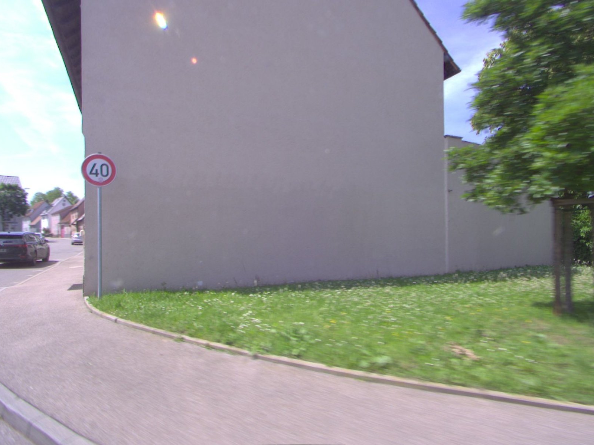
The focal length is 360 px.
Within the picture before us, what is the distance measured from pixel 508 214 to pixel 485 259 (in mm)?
8308

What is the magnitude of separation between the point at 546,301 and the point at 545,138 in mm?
3315

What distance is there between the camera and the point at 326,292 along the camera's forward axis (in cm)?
734

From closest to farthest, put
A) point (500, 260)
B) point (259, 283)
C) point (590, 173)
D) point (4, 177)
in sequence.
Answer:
point (590, 173) → point (259, 283) → point (500, 260) → point (4, 177)

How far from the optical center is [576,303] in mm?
5477

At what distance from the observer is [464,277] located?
33.7 feet

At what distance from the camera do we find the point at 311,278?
31.5 feet

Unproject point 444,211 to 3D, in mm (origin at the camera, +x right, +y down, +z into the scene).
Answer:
(4731, -324, 11668)

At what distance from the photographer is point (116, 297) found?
21.3 ft

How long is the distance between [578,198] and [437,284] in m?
4.19

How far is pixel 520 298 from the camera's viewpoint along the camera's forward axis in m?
6.36

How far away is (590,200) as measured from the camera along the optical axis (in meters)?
4.99

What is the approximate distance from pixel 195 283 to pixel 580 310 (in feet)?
23.8

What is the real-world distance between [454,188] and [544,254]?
6.55m

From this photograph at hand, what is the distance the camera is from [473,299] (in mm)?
6318

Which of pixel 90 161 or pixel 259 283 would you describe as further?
pixel 259 283

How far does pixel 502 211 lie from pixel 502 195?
0.67 ft

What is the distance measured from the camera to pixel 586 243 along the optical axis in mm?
14929

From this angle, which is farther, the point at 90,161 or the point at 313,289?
the point at 313,289

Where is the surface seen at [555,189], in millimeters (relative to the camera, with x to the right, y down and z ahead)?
(3096, -381, 4344)

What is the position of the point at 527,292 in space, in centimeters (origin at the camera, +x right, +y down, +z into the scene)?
(461, 134, 723)

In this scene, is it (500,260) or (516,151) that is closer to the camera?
(516,151)

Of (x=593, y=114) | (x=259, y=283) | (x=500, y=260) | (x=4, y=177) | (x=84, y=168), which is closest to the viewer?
(x=593, y=114)
